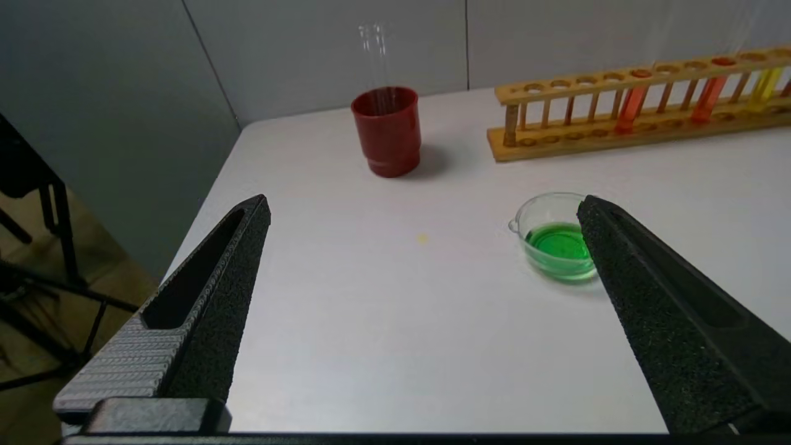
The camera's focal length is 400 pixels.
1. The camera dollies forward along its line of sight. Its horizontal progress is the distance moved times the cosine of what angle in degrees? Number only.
43
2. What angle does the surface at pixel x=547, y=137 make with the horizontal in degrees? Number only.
5
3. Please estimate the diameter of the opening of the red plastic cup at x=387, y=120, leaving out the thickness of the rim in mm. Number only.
77
